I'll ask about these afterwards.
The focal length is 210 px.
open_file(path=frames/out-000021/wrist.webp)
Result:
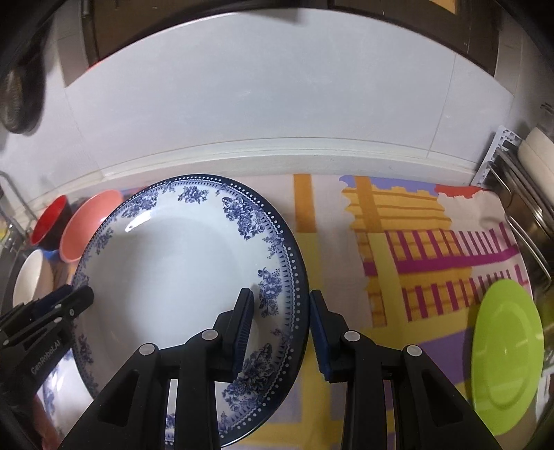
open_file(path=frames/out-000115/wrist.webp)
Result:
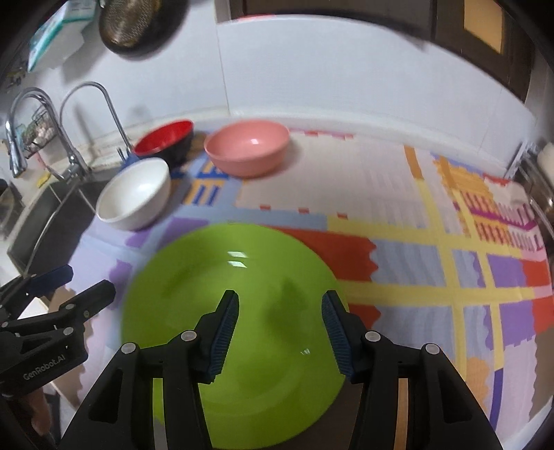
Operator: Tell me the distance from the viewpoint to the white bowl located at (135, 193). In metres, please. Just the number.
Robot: 0.281
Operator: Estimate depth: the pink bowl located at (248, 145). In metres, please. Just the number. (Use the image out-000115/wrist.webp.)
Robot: 0.327
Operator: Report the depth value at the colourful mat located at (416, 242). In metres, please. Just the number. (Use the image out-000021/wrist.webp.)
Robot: 0.227
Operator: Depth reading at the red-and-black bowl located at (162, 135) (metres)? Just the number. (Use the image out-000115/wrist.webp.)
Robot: 0.336
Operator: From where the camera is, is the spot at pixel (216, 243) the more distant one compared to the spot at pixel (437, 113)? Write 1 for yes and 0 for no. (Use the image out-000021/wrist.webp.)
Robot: 0
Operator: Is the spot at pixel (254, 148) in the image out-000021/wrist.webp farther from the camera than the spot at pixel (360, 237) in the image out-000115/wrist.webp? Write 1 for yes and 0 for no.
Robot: 1
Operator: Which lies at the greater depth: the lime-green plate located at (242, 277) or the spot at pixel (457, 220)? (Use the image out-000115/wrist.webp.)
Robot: spot at pixel (457, 220)
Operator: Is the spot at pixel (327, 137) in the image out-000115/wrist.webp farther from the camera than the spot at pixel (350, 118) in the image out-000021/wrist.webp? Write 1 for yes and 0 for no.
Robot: 1
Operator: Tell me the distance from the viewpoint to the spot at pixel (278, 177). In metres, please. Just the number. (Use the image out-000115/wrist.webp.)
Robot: 0.301
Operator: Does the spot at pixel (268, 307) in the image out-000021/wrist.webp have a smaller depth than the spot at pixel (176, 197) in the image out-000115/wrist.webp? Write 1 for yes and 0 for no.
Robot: 1
